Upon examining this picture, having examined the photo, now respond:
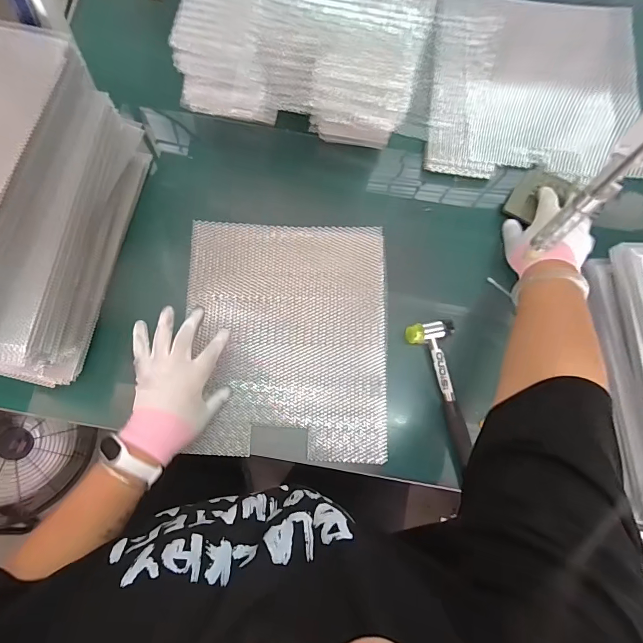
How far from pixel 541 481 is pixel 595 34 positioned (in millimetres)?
802

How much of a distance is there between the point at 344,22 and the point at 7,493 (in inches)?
44.28

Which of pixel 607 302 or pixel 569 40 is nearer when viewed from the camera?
pixel 607 302

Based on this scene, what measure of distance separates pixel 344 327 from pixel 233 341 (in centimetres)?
15.5

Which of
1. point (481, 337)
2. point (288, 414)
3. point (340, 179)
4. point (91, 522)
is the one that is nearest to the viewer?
point (91, 522)

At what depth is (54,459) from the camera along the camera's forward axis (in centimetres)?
90.8

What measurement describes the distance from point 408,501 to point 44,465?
884 mm

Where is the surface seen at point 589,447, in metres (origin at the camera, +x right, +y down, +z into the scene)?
(0.202, 0.099, 0.316)

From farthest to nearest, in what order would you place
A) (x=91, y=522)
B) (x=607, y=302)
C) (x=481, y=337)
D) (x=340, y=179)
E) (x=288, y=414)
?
(x=340, y=179)
(x=481, y=337)
(x=607, y=302)
(x=288, y=414)
(x=91, y=522)

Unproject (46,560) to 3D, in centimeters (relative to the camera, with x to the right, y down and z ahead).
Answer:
(-26.8, 23.3, 32.6)

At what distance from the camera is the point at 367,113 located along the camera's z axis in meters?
0.507

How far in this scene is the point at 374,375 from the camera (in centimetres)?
53.0

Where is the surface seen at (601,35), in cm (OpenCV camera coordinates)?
(44.7, -45.4, 77.1)

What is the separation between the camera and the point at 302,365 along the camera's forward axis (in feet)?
1.749

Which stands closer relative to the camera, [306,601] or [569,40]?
[306,601]

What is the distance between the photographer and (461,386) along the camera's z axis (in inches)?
25.43

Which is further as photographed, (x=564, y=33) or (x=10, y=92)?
(x=564, y=33)

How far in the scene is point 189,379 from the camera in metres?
0.429

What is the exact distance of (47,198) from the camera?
42.2 centimetres

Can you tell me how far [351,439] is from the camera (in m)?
0.503

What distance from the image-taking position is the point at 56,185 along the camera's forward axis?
433 mm

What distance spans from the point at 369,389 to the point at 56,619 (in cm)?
40.2

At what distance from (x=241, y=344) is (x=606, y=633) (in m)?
0.435
